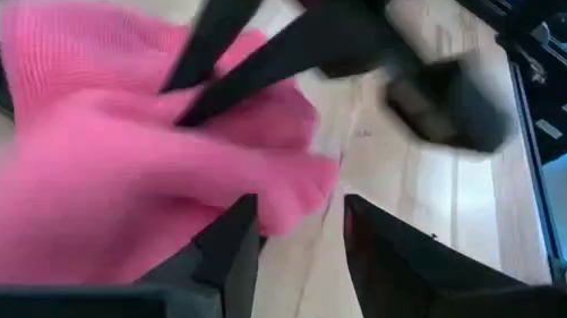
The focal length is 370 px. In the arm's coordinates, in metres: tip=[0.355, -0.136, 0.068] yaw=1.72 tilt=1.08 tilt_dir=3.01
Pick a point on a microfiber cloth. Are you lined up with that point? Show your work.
Microfiber cloth: at (112, 181)
Where the gripper would land if lowered straight down: (219, 283)
Offset right in the image ≈ -0.053 m
Offset up in the image ≈ 0.008 m
Image right, in the arm's axes = (cos(yaw), sin(yaw)) = (cos(1.72), sin(1.72)) = (-0.149, 0.989)
Image up, in the arm's axes = (-sin(yaw), cos(yaw)) = (-0.989, -0.149)
Move = offset right × image right + offset up × image up = -0.053 × (-0.149, 0.989) + 0.008 × (-0.989, -0.149) = (0.000, -0.054) m
New position = tip + move = (0.355, -0.136) + (0.000, -0.054) = (0.355, -0.190) m
Distance to move = √(0.000² + (-0.054)²) = 0.054 m
Lined up (within 0.02 m)? 0.054 ≥ 0.02, so no
